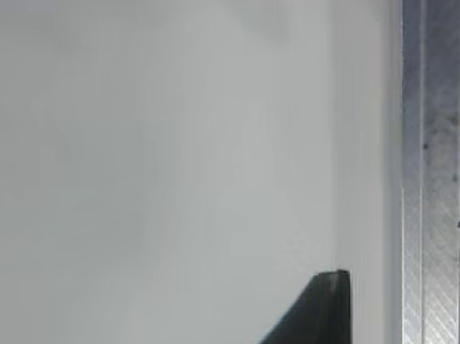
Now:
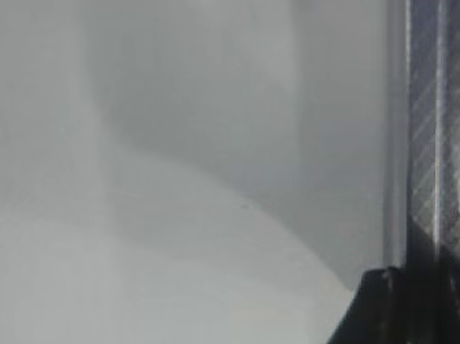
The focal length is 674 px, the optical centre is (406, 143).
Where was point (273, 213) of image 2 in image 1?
[312, 113]
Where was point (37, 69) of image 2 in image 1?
[167, 5]
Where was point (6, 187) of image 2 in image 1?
[140, 84]
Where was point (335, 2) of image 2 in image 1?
out of view
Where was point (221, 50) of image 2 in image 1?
out of view
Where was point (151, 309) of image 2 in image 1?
[227, 179]
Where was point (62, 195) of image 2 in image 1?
[175, 92]
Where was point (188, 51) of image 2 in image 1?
out of view
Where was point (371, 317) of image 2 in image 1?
on the gripper
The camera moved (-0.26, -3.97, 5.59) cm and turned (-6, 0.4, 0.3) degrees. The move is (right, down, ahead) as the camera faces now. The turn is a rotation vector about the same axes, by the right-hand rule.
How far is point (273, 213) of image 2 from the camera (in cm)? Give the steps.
Same point in image 1: (312, 113)
Lens distortion: small
Corrected for the turn = (312, 113) rotated by (6, -0.4, -0.3) degrees = (306, 42)
Parallax in y = 42 − 213 = -171 px
Pixels from centre = 42 − 143 = -101 px
Depth = (focal length × move down − pixels from centre × move ahead) ÷ parallax = (674 × (-3.97) − (-101) × 5.59) ÷ (-171) = (-2675.78 − (-564.59)) ÷ (-171) = -2111.19 ÷ (-171) = 12.3 cm
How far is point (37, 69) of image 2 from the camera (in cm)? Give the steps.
Same point in image 1: (167, 5)
Lens distortion: small
Corrected for the turn = (167, 5) rotated by (6, -0.4, -0.3) degrees = (154, -70)
Parallax in y = -70 − 69 = -139 px
Pixels from centre = -70 − 143 = -213 px
Depth = (focal length × move down − pixels from centre × move ahead) ÷ parallax = (674 × (-3.97) − (-213) × 5.59) ÷ (-139) = (-2675.78 − (-1190.67)) ÷ (-139) = -1485.11 ÷ (-139) = 10.7 cm
